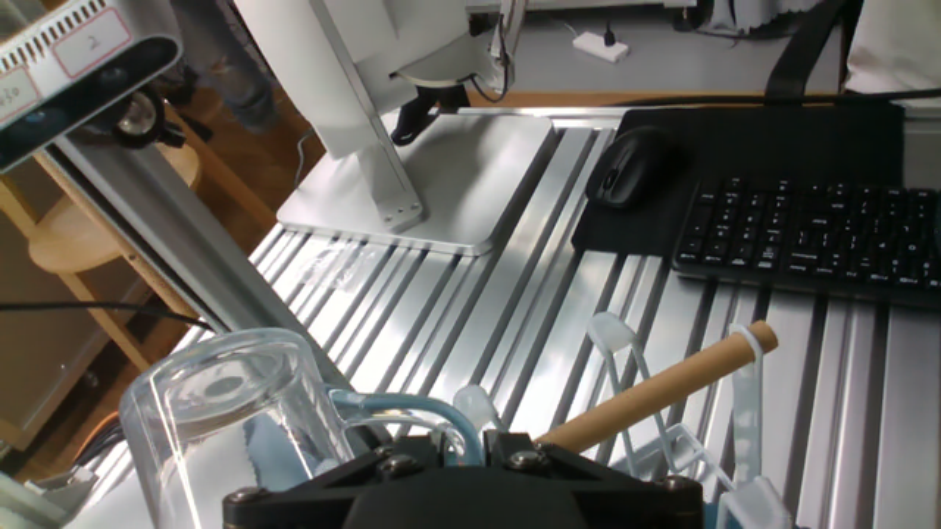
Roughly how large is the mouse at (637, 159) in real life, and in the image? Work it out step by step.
Physical size ≈ 9.9 cm
Edges: (596, 203), (665, 130)
Size in pixels = √((665 - 596)² + (203 - 130)²) = 100 px
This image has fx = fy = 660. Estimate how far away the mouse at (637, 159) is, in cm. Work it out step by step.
Depth = focal length × physical size / size in pixels = 660 × 9.9 / 100 = 65.3 cm
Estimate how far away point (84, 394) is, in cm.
192.8
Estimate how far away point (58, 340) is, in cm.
182.6
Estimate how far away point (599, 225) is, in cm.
61.7
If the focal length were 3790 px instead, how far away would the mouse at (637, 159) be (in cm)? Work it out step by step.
Depth = focal length × physical size / size in pixels = 3790 × 9.9 / 100 = 375.2 cm
